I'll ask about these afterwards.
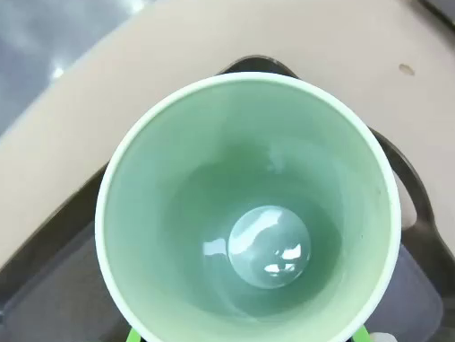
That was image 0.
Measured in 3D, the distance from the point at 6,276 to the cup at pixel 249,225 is 23.4 centimeters.
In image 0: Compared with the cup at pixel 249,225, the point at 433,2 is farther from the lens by 11.5 centimeters.
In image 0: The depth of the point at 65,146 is 27.7 centimeters.
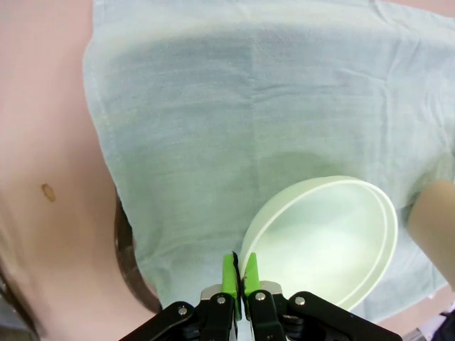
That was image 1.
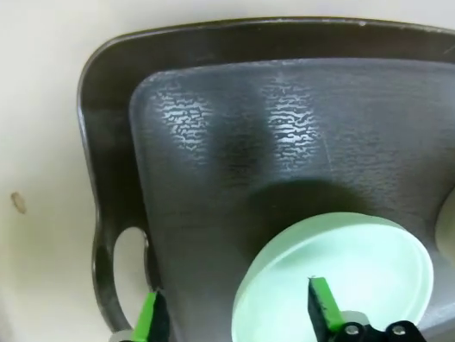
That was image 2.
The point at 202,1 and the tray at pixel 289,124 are 7.7 centimeters apart.
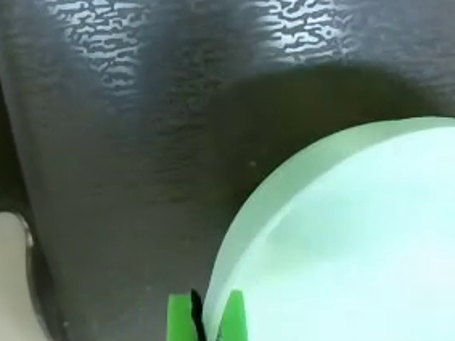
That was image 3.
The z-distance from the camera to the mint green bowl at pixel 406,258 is 17.2 centimeters.
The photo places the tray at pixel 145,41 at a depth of 15.9 centimeters.
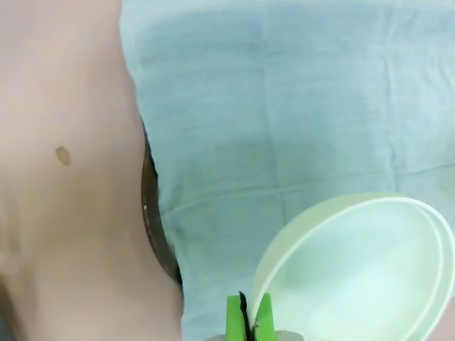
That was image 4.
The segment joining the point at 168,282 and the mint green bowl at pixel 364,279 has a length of 17.0 centimeters.
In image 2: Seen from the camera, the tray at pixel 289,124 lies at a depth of 16.2 centimeters.
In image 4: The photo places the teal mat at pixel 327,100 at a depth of 26.9 centimeters.
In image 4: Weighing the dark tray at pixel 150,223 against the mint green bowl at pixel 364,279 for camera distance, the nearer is the mint green bowl.
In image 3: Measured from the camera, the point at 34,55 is 15.3 centimeters away.
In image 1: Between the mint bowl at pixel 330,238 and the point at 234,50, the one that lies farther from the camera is the mint bowl at pixel 330,238.
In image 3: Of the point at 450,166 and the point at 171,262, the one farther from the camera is the point at 171,262.
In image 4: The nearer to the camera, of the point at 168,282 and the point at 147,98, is the point at 147,98.
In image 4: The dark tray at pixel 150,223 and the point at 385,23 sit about 25.7 centimeters from each other.
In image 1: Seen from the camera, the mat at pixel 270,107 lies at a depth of 16.0 centimeters.
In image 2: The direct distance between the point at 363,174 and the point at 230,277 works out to 10.3 centimeters.
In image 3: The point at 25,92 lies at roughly 15.6 centimeters from the camera.
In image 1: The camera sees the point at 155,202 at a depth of 16.5 centimeters.
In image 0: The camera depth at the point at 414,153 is 25.9 centimeters.
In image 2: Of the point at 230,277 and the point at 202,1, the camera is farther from the point at 230,277.
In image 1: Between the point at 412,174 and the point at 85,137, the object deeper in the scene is the point at 412,174.
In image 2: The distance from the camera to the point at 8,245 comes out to 16.3 centimeters.
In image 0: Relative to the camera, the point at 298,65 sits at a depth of 28.6 centimeters.
